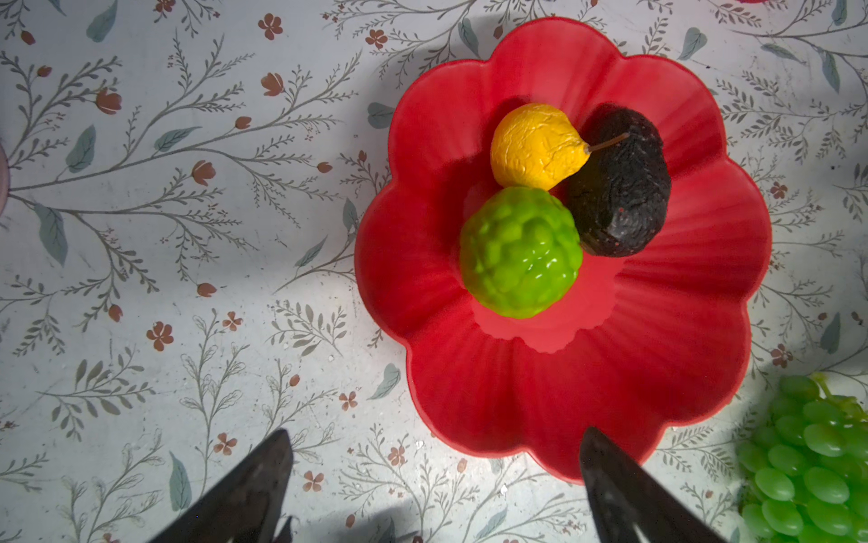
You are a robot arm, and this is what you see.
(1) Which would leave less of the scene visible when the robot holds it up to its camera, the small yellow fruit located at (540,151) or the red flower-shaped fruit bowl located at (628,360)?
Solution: The red flower-shaped fruit bowl.
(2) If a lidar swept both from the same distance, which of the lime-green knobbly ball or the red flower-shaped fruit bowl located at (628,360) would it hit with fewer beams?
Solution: The lime-green knobbly ball.
